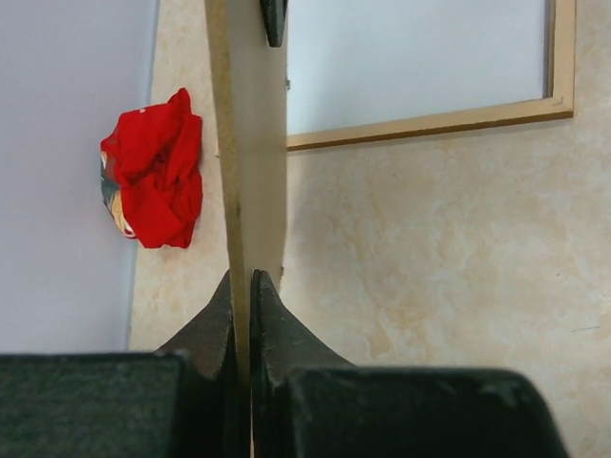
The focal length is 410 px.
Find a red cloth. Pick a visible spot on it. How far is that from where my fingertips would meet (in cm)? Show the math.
Where the fingertips would meet: at (248, 282), depth ≈ 14.9 cm
Red cloth: at (153, 143), depth ≈ 66.0 cm
Forward = object depth - fingertip depth = 66.0 - 14.9 = 51.1 cm
Right of the fingertips ≈ -15.2 cm
Down from the fingertips ≈ -15.6 cm
Total distance = √(forward² + right² + down²) = √(51.1² + (-15.2)² + (-15.6)²) = 55.5 cm
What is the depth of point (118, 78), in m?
0.769
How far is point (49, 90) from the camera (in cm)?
67.1
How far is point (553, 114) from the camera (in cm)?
37.5
